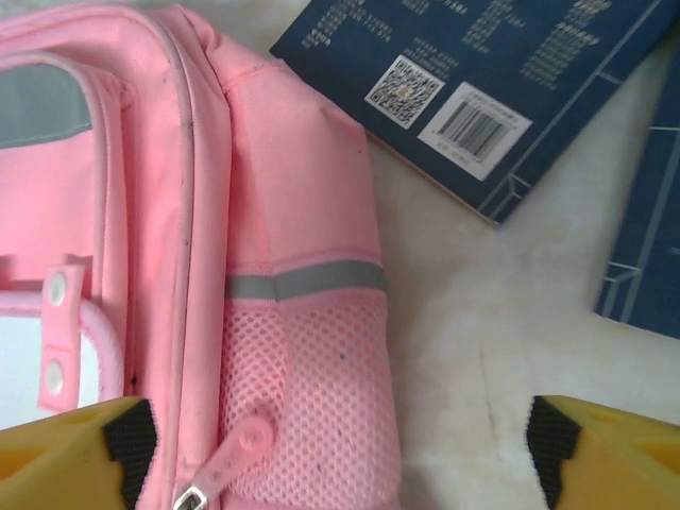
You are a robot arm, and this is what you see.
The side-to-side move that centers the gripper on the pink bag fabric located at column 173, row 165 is 2.4 inches left.
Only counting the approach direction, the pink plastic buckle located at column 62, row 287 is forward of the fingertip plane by 2.4 inches.
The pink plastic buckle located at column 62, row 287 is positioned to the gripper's left.
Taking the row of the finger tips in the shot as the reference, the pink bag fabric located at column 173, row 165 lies above it.
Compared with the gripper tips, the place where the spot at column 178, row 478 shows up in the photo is lower.
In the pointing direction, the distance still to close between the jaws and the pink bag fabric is 3.3 inches.
